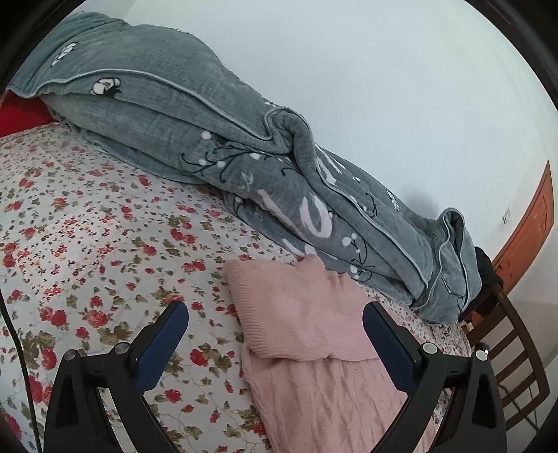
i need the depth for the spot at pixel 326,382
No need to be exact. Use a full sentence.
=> From the viewpoint of this photo, the spot at pixel 326,382 is 22 centimetres away.
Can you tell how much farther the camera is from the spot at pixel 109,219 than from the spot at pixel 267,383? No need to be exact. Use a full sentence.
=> With the spot at pixel 267,383 set to zero depth, the spot at pixel 109,219 sits at 5 centimetres.
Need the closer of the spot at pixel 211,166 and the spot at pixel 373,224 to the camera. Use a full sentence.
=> For the spot at pixel 211,166 versus the spot at pixel 373,224, closer to the camera is the spot at pixel 211,166.
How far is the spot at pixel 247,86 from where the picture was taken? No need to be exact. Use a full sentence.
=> From where the picture was taken, the spot at pixel 247,86 is about 41 centimetres away.
